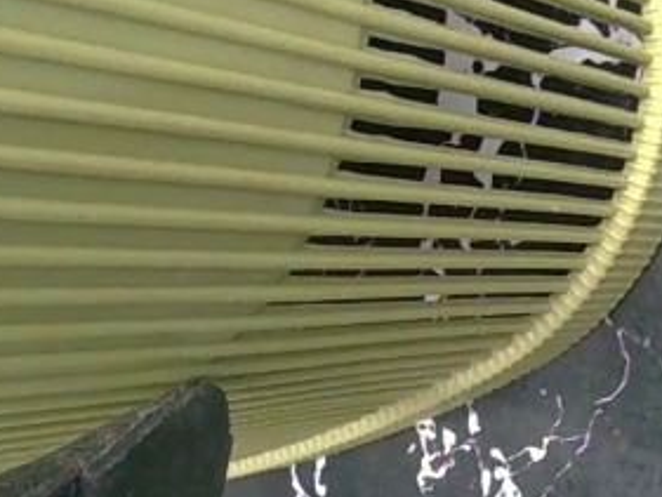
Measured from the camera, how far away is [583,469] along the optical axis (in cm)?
22.7

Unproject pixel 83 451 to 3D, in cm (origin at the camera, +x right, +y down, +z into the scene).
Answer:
(-2.6, 2.2, 11.7)

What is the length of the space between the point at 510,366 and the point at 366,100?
9.2cm

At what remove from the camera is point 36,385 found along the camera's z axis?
0.140 meters

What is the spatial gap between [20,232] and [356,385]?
0.290 ft

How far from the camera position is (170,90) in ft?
0.408

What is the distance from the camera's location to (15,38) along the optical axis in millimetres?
112

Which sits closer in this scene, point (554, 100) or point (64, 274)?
point (64, 274)

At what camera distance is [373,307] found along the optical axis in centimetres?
16.8

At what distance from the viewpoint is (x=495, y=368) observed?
0.692 feet

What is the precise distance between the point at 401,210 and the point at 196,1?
0.049 meters

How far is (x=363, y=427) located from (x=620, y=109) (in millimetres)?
93

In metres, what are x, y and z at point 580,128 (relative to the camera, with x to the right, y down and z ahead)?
(0.045, -0.022, 0.181)

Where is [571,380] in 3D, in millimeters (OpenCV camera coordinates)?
(55, 30, 229)

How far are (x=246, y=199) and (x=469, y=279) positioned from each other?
0.186 feet

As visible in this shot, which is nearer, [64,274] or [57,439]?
[64,274]

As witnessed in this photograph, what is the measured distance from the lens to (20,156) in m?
0.117

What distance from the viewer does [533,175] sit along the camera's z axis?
0.171 meters

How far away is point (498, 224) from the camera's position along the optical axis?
173 mm

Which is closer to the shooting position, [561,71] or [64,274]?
[64,274]

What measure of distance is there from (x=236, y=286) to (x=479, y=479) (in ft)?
0.403
